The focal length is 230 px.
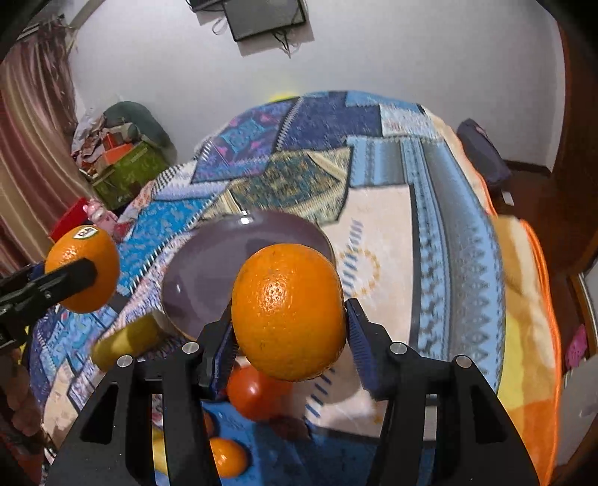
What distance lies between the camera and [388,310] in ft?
0.57

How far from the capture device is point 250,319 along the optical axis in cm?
8.6

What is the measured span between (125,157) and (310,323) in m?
1.62

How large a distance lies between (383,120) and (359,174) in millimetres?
176

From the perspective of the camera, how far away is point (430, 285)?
16.5 cm

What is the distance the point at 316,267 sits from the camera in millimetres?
95

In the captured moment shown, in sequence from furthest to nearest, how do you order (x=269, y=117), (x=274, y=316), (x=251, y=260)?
(x=269, y=117) > (x=251, y=260) > (x=274, y=316)

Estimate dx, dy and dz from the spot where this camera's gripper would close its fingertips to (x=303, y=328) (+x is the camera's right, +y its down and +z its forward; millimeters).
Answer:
(3, -7, -47)

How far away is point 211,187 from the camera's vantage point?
45.0 centimetres

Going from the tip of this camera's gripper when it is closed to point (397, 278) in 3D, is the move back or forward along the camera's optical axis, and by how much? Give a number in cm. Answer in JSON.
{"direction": "forward", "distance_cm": 5.8}

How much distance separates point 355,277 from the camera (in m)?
0.21

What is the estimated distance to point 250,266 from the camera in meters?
0.10

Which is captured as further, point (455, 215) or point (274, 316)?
point (455, 215)

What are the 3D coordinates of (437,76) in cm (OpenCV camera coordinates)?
(82.0, -96.5, 83.2)

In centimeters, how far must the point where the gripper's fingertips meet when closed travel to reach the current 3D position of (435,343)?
11.4

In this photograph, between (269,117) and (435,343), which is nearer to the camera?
(435,343)

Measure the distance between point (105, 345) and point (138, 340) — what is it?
49 mm

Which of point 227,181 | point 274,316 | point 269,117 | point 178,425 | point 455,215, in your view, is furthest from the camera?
point 269,117

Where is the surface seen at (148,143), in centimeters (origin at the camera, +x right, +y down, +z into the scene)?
(-100.2, -73.3, 127.2)

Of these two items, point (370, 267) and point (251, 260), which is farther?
point (370, 267)

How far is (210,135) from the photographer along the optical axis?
64.9 centimetres

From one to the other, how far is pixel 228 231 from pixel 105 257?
18.6 centimetres

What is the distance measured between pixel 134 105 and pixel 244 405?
1.75 metres

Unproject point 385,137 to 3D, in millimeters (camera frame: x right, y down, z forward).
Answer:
(171, -204, 365)

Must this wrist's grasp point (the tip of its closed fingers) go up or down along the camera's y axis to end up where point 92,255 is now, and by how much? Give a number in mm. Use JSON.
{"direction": "up", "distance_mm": 32}

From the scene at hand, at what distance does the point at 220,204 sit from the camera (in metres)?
0.39

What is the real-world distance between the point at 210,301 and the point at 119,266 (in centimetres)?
11.2
